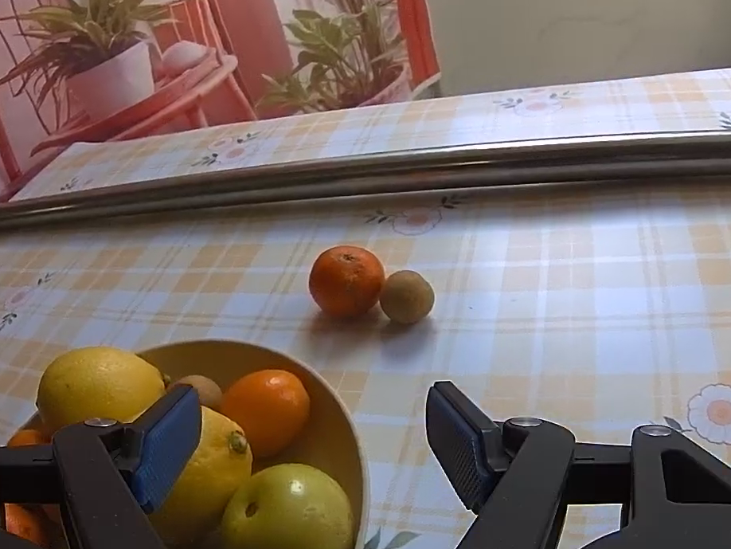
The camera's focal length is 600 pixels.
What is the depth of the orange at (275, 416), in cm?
24.8
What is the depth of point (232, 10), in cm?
92.8
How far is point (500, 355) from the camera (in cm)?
25.8
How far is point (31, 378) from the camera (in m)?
0.35
